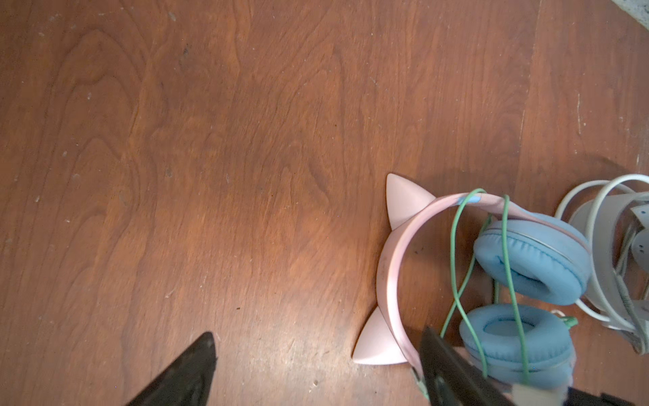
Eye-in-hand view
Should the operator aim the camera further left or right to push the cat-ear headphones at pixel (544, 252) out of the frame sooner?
left
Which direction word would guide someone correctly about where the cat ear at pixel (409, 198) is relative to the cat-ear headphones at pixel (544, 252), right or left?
left
